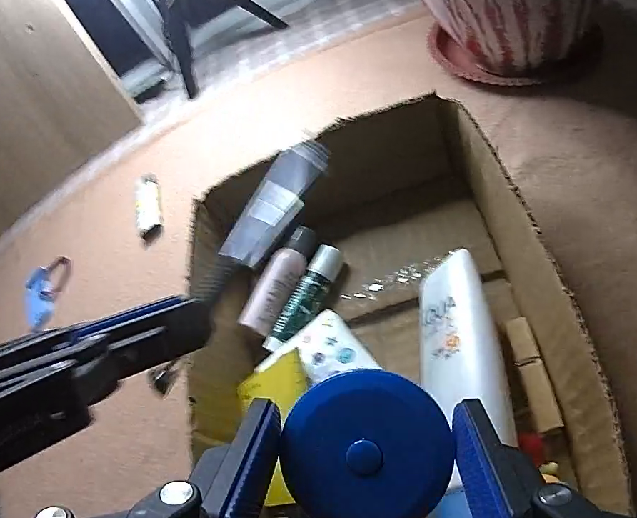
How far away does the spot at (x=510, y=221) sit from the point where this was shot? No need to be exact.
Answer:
Somewhere near 19 centimeters.
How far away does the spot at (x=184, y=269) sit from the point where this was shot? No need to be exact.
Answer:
Somewhere near 34 centimeters.
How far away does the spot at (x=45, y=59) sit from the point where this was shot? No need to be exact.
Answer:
Somewhere near 43 centimeters.
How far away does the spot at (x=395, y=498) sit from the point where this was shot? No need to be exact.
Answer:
Somewhere near 10 centimeters.
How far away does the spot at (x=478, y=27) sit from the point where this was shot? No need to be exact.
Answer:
Somewhere near 25 centimeters.
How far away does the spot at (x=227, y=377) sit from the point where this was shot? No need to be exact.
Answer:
Somewhere near 23 centimeters.
